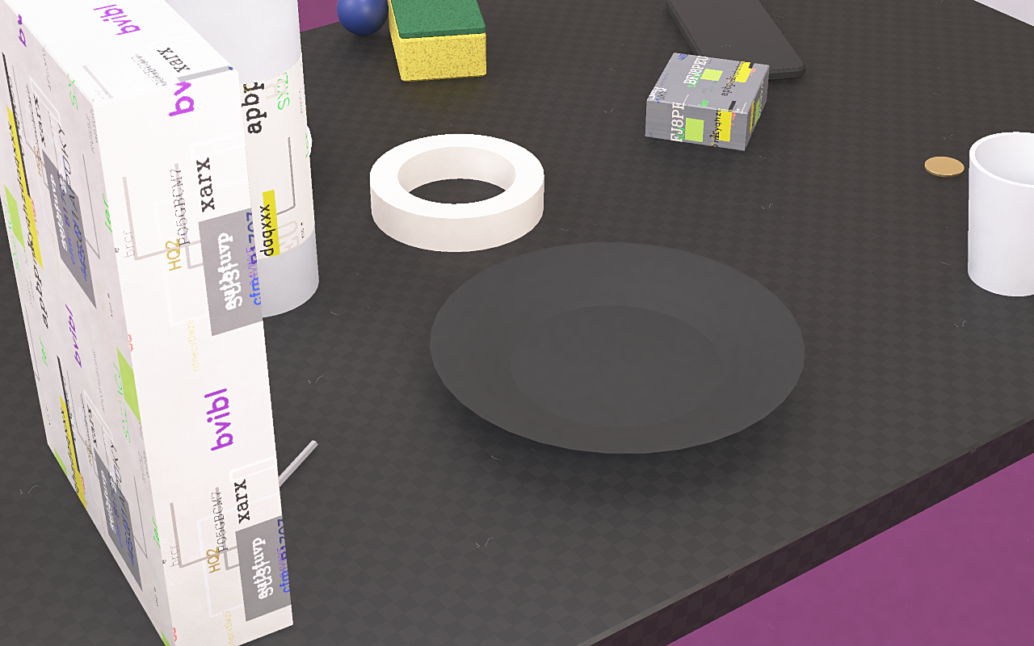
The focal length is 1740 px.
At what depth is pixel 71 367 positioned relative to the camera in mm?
797

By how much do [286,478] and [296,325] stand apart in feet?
0.47

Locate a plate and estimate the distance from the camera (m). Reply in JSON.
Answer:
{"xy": [617, 347], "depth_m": 0.982}

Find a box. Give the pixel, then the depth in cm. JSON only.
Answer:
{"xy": [707, 101], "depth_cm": 118.3}

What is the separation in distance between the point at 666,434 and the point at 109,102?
0.38 m

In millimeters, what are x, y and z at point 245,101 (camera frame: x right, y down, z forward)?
(-147, -120, 938)

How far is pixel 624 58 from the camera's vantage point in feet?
4.29

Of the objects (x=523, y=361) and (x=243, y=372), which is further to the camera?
(x=523, y=361)

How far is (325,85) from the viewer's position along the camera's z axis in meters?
1.27

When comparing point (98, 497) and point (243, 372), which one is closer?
point (243, 372)

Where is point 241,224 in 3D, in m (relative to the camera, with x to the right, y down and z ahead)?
(-0.108, -0.039, 0.679)

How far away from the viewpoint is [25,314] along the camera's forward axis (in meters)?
0.86

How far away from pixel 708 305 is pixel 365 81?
0.39 m

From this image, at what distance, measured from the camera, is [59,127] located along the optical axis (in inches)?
26.73

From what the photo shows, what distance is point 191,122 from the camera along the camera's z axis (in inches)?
25.42

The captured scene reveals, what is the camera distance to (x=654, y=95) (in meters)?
1.19

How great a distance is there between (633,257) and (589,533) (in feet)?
0.77

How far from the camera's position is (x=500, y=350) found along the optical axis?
3.199ft

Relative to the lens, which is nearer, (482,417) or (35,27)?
(35,27)
